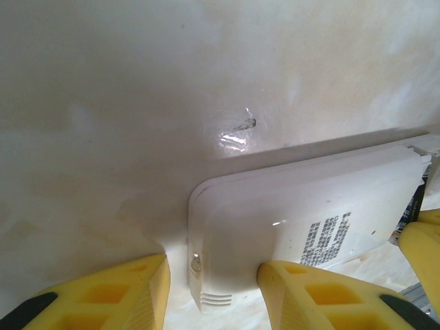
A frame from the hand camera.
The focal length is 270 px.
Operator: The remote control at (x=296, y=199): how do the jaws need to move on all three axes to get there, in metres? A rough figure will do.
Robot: Estimate: 0.02m right, 0.03m up and 0.00m back.
